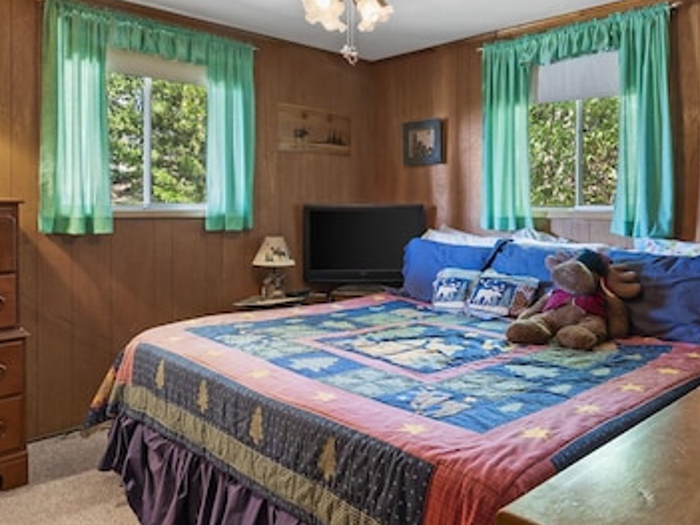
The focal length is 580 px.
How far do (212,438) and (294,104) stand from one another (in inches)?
111

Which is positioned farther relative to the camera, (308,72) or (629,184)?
(308,72)

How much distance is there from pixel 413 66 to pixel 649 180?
83.0 inches

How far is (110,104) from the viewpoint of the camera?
11.7 feet

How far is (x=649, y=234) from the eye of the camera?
312 centimetres

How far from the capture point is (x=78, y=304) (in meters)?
3.50

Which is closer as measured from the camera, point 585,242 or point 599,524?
point 599,524

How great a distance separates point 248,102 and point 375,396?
2.69m

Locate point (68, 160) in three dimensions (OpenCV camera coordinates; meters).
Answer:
(-1.54, -0.58, 3.33)

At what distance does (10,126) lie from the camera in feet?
10.6

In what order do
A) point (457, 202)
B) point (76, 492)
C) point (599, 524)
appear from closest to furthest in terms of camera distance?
1. point (599, 524)
2. point (76, 492)
3. point (457, 202)

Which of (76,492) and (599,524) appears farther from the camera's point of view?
(76,492)

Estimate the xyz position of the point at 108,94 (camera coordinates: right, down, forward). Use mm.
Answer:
(-1421, -1009, 3518)

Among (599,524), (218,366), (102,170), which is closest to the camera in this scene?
(599,524)

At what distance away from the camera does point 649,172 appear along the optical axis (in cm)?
309

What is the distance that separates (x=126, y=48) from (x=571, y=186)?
2872mm

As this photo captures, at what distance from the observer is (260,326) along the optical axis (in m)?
2.87

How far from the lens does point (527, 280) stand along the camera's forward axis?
9.92 feet

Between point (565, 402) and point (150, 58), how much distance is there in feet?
10.3

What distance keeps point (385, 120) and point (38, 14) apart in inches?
98.6

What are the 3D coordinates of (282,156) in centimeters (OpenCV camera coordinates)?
(-49, -79, 430)

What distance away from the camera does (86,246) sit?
3.51 meters

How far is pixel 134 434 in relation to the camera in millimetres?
2655
